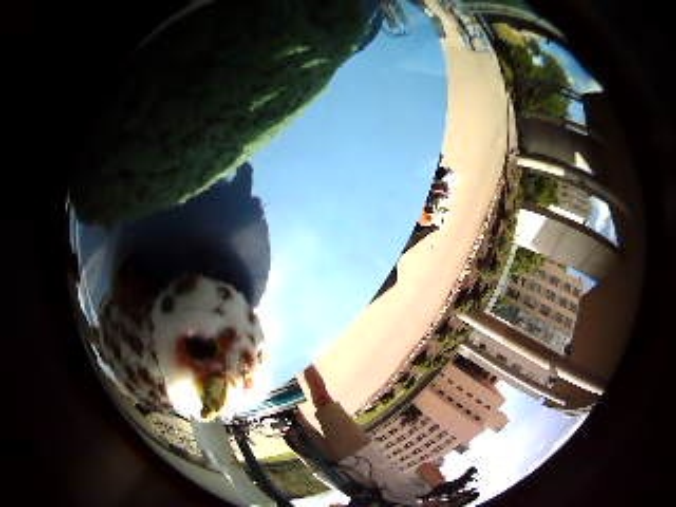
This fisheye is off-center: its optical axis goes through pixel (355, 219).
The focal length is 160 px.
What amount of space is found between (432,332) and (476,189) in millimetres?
3833

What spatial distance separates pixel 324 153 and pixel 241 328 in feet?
0.41

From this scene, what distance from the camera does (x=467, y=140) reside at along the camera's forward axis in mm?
1833

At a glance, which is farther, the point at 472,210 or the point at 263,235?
the point at 472,210

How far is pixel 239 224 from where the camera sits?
0.307 ft

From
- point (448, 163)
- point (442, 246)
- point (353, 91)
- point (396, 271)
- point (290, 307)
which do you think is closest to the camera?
point (353, 91)

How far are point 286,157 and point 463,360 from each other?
32.506 ft

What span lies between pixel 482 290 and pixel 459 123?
5.37 m

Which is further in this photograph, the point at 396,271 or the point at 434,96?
the point at 396,271

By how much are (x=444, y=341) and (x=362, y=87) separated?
240.03 inches

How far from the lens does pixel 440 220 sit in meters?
1.14

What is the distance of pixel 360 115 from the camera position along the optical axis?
11.5 centimetres

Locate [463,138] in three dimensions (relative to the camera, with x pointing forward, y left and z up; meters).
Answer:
(1.739, -1.544, 1.338)

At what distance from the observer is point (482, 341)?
5.29 meters

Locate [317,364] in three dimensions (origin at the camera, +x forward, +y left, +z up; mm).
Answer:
(1427, 402, -1455)

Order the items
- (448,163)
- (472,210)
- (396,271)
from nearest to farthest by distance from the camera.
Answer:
1. (396,271)
2. (448,163)
3. (472,210)

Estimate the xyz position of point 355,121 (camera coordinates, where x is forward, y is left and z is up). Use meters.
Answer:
(0.115, -0.002, 0.093)

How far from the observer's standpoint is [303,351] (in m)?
0.17

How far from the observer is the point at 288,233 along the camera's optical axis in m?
0.12

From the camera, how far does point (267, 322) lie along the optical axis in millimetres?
128

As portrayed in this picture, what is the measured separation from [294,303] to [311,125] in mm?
152

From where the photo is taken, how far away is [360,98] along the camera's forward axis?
0.357ft

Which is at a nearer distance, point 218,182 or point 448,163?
point 218,182
